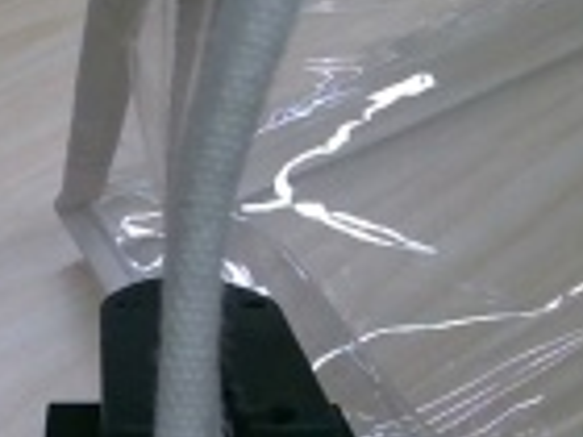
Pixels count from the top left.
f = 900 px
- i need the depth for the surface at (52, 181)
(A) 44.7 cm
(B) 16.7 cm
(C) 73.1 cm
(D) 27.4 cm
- D
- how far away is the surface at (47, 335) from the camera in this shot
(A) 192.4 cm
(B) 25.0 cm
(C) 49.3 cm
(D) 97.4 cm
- B
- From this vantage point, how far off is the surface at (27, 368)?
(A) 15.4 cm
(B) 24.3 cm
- B
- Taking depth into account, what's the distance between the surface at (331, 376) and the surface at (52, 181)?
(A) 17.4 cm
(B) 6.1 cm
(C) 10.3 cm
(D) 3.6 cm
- C
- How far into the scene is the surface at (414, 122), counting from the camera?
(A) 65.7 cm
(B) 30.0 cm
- B
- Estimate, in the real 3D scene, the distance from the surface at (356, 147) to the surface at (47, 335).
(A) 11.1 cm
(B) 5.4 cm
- A
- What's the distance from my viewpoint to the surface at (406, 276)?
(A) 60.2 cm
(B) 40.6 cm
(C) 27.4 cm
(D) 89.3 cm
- C
